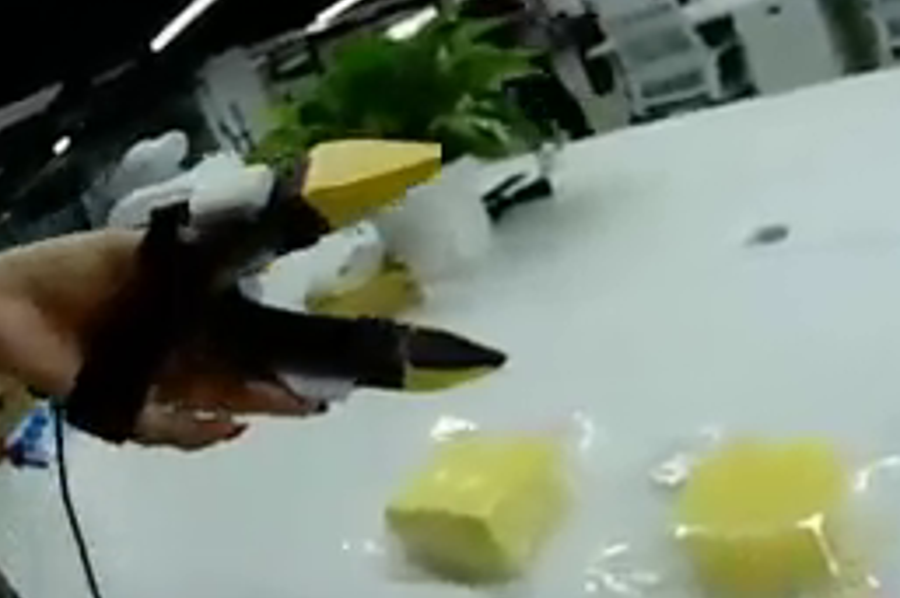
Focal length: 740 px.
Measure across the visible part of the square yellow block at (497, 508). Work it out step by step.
Physical size ≈ 10.1 cm
Edge pixels: (386, 508), (565, 508)
Apparent size = 565 − 386 = 179 px
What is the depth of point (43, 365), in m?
0.252
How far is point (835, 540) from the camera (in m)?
0.282
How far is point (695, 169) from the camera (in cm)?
92.9
